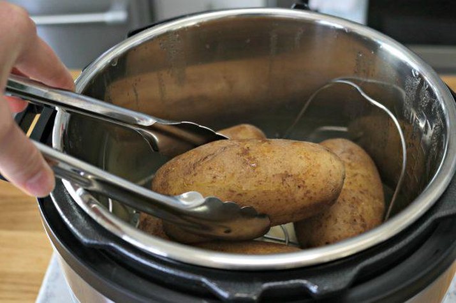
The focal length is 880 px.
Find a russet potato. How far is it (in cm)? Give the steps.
Position in the image: (259, 175)
Endpoints: (157, 171), (343, 181)
Span in pixels = √((343 − 157)² + (181 − 171)²) = 186 px
Physical span ≈ 11.0 cm
Distance from the camera = focal length × physical span ÷ span in pixels = 880 × 11.0 ÷ 186 = 52.0 cm
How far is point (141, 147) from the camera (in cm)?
62.9
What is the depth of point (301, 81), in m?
0.646
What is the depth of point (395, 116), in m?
0.605
